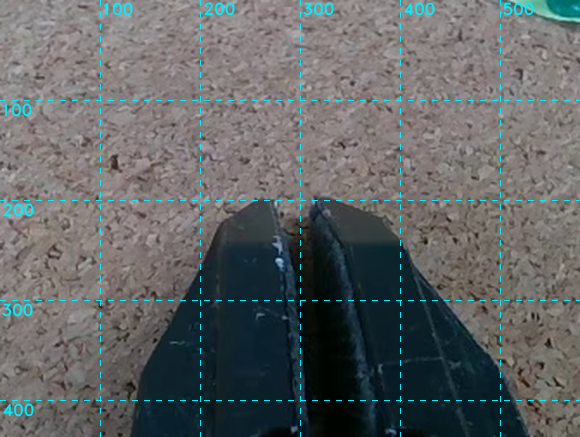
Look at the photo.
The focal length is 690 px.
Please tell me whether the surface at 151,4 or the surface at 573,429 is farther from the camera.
surface at 151,4
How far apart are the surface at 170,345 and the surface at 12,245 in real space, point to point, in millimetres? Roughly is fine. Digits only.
45
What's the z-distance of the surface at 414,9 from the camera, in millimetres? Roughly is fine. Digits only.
139
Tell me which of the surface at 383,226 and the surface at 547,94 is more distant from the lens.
surface at 547,94
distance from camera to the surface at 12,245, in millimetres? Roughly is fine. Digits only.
105
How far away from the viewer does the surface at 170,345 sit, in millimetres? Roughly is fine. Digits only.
74
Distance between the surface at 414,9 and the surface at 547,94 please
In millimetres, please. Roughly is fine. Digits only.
31
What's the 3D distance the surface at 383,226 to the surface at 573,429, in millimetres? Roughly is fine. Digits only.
38
